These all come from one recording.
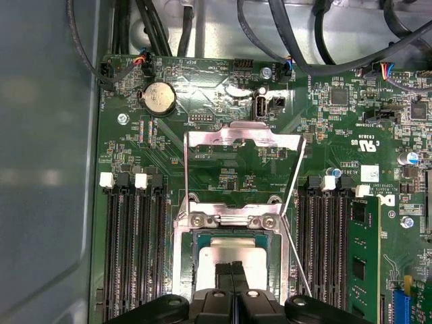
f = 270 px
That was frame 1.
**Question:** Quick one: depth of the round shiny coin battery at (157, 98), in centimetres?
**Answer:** 17.3

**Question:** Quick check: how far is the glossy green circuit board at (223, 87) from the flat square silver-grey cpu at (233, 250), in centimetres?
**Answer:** 10.6

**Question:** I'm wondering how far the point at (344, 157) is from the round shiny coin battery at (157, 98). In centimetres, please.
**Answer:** 13.2

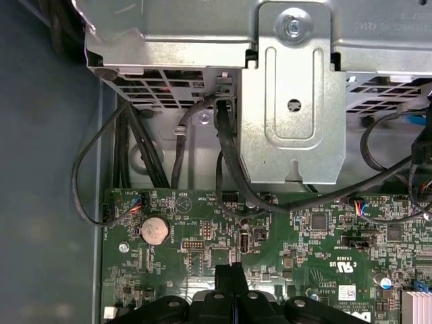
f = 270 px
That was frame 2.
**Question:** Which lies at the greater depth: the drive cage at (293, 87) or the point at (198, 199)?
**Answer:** point at (198, 199)

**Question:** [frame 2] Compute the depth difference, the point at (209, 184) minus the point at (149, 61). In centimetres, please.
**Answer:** 9.2

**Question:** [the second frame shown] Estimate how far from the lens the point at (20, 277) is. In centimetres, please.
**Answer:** 11.8

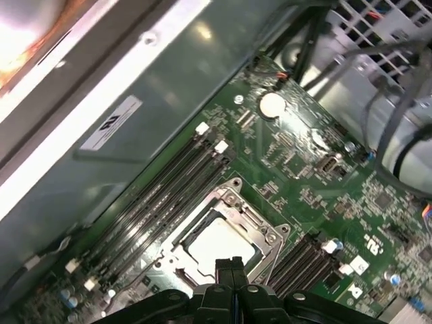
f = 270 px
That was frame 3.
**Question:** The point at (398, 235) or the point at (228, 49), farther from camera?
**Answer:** point at (398, 235)

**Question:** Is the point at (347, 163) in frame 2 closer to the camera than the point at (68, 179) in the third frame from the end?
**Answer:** Nope.

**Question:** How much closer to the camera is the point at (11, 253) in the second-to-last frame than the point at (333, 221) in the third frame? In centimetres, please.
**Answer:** 11.0

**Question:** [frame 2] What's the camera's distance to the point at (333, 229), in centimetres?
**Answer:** 20.2

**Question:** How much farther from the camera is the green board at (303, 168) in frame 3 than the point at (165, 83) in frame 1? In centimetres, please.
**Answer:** 4.9

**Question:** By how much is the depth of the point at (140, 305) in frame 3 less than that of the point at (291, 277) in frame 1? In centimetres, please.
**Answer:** 8.0

